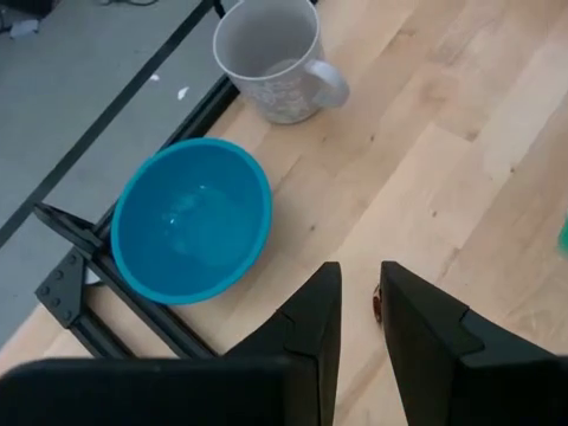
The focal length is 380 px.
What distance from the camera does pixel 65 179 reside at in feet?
5.501

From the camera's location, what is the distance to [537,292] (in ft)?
0.995

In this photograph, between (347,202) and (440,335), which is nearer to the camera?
(440,335)

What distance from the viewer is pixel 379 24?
1.422 ft

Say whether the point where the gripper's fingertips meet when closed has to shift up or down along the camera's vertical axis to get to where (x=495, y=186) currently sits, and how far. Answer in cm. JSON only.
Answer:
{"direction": "up", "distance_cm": 4.5}

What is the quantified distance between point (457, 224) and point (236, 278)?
0.205m

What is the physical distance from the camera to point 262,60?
0.424m

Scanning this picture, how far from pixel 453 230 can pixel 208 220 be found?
241 millimetres

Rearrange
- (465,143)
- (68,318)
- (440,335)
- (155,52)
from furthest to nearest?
(155,52)
(68,318)
(465,143)
(440,335)

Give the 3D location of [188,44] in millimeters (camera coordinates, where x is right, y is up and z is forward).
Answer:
(-407, 730, 1712)

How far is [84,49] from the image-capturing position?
6.218ft

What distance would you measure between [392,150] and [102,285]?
33.6 centimetres

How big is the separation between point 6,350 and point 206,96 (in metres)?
0.348

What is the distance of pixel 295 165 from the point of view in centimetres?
40.9

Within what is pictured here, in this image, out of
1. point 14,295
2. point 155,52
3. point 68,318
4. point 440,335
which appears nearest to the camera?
point 440,335

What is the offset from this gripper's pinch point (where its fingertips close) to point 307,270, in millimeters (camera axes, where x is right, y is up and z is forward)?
(2, -35, 263)

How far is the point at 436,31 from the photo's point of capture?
40.9cm

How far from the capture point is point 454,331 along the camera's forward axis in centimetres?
6.3

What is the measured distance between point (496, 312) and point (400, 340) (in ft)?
0.911

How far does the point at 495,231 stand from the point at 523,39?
0.213m

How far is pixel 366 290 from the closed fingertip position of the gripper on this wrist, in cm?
25.1

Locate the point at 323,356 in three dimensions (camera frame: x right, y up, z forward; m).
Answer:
(0.007, -0.024, 0.062)

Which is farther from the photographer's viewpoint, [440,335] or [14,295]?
[14,295]

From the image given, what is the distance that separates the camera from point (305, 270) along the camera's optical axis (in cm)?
37.0

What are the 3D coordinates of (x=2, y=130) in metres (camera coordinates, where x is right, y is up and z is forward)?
(-1.272, 0.374, 1.878)

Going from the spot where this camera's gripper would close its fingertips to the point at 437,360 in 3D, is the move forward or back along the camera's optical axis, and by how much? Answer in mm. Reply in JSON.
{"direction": "back", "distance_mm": 44}

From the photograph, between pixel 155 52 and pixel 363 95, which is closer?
pixel 363 95
